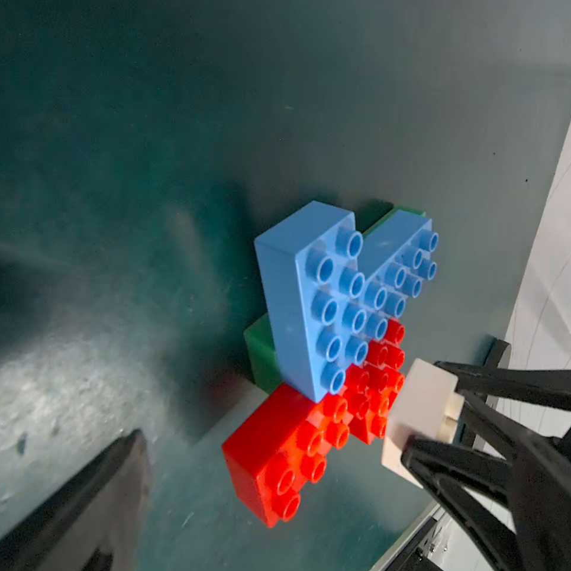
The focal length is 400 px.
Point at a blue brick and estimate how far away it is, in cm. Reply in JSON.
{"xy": [307, 252], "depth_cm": 12.6}
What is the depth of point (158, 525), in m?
0.152
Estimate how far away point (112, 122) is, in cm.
10.3
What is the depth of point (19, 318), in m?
0.097
